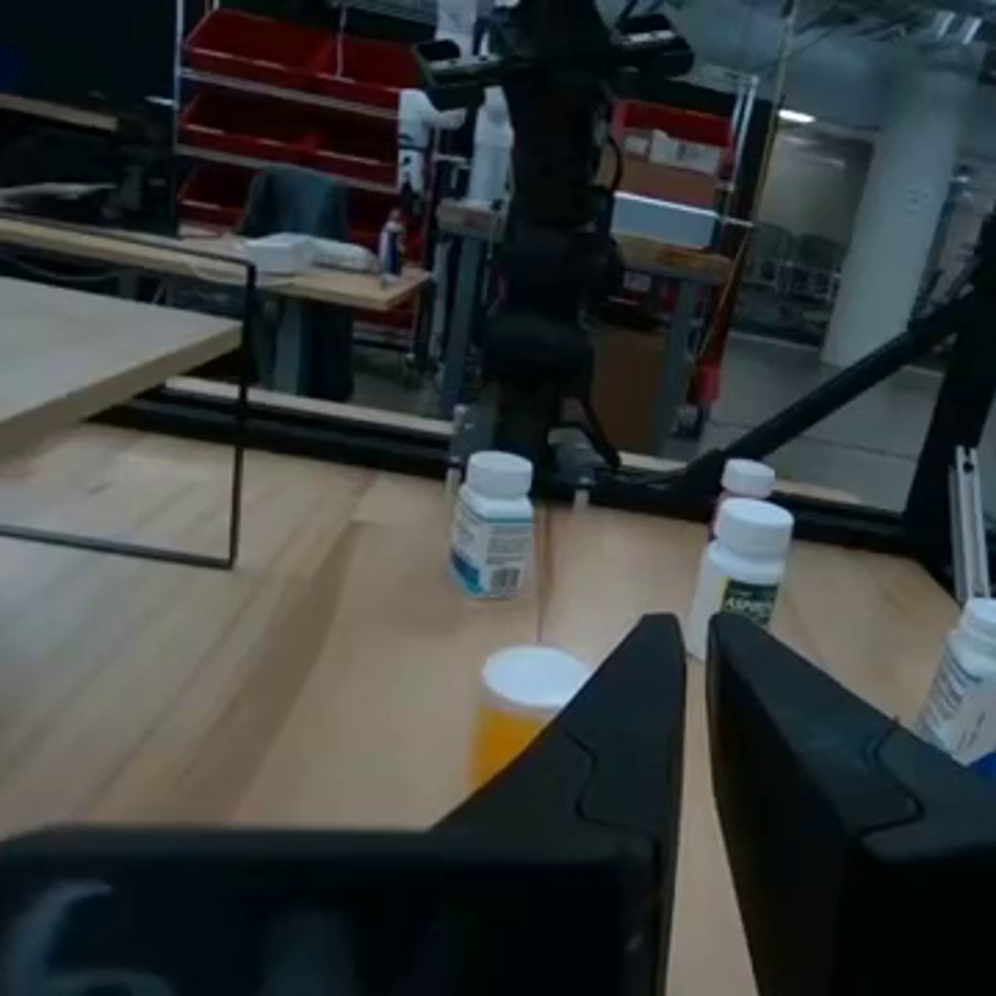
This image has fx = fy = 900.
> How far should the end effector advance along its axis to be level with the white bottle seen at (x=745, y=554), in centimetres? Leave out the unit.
37.7
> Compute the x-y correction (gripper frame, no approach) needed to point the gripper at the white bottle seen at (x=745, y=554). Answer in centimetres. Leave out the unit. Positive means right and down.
(5.7, 14.7)
